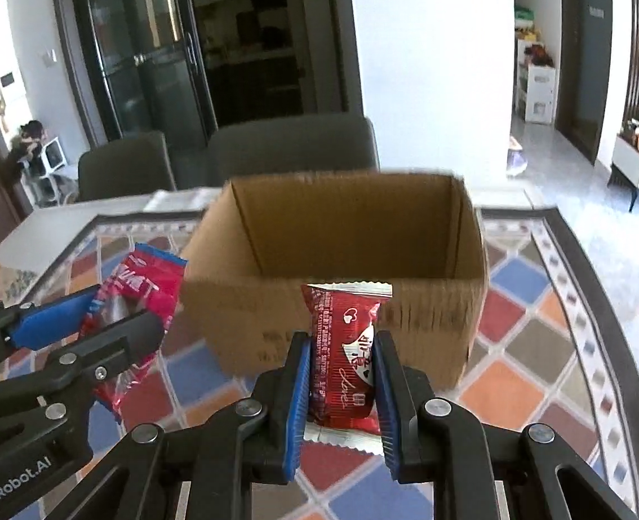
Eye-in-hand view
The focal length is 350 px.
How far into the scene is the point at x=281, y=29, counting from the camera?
2.723 m.
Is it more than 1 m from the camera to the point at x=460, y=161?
Yes.
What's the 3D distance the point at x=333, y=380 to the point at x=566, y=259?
0.444 m.
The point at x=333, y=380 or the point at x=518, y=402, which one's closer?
The point at x=333, y=380.
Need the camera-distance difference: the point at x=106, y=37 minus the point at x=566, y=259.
0.910 m.
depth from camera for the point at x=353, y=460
0.259 m.
